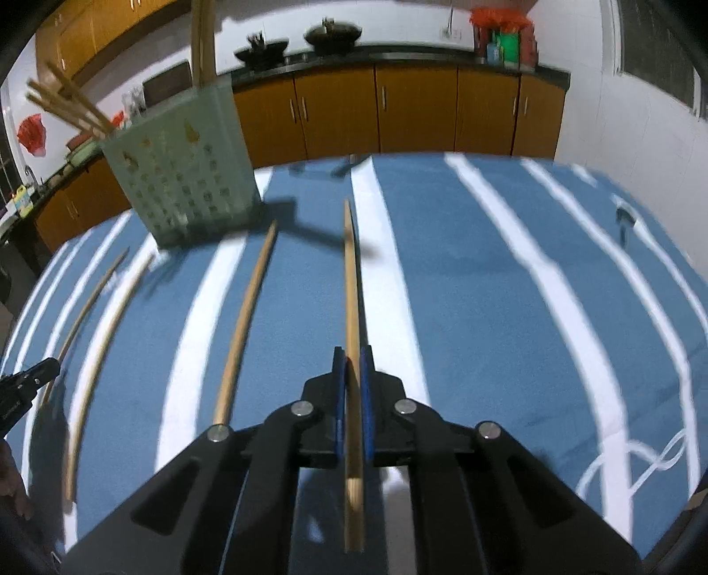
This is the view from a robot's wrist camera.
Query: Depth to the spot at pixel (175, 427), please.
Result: 125 millimetres.
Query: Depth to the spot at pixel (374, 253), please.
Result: 211 millimetres.
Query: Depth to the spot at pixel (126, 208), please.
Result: 1328 millimetres.
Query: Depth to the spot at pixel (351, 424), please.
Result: 111 millimetres.
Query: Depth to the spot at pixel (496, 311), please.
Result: 163 millimetres.
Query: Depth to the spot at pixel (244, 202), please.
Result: 229 millimetres.
